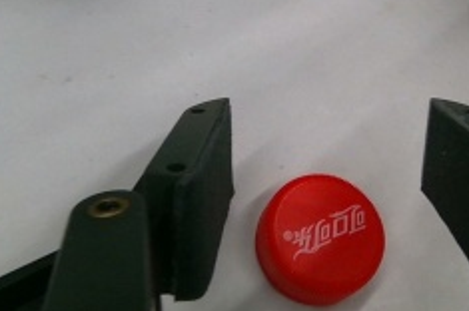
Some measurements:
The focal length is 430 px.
<question>Sorting detections by x ascending, would the red cap near (322, 238) come before or after an object sitting exactly at the image centre?</question>
<answer>after</answer>
<question>Would someone who claims the red cap near (322, 238) lies right of the image centre be mistaken?</question>
<answer>no</answer>
